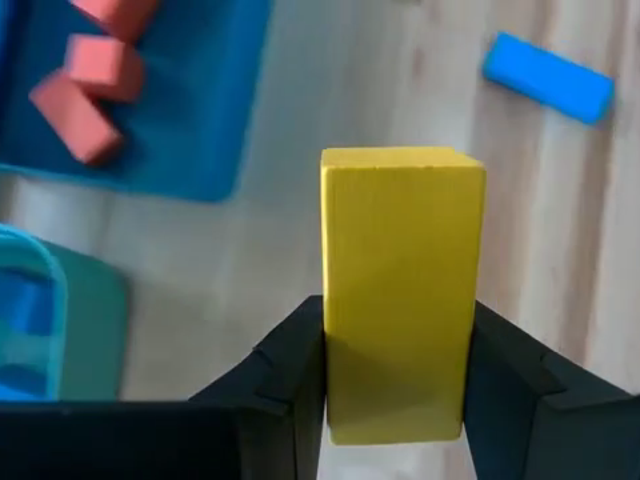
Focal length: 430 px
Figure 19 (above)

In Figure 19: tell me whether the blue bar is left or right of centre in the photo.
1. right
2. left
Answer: 1
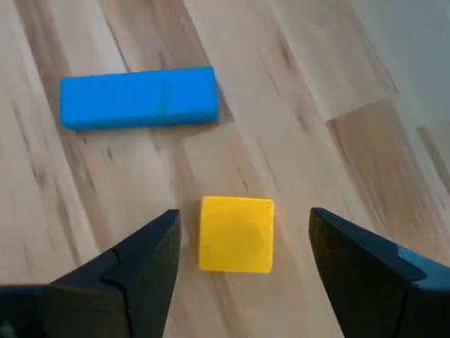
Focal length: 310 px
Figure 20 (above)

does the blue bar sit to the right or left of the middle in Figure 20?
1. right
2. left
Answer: 2
